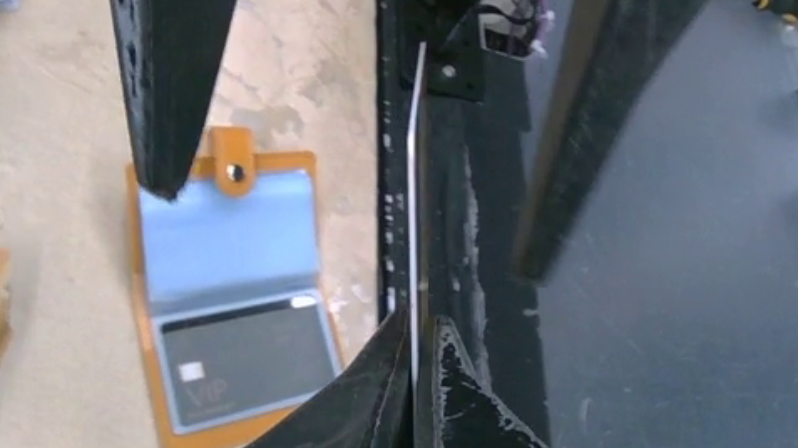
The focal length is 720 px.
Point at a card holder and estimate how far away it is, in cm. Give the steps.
Pixel: (238, 348)
Opposite edges: (135, 302), (318, 277)
Size in the image = √((318 - 135)² + (302 - 277)²) = 185 px
Physical size ≈ 9.8 cm
Distance = focal length × physical size / size in the image = 720 × 9.8 / 185 = 38.1 cm
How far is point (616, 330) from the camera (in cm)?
53.1
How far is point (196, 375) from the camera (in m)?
0.37
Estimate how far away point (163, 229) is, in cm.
36.3
